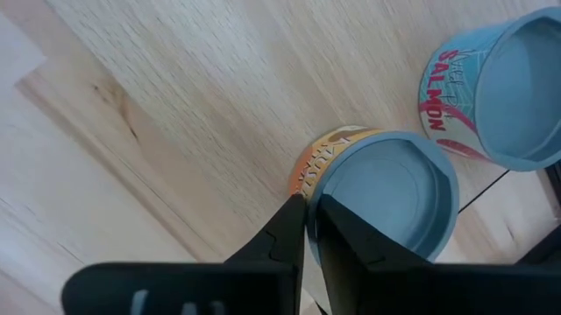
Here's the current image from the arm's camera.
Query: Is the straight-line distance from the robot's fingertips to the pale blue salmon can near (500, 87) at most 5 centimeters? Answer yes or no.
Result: No
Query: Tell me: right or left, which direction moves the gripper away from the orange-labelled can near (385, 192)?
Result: Left
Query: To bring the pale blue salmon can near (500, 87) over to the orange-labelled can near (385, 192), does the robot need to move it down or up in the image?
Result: Down
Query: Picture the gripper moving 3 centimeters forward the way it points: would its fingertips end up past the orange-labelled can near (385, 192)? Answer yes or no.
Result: Yes
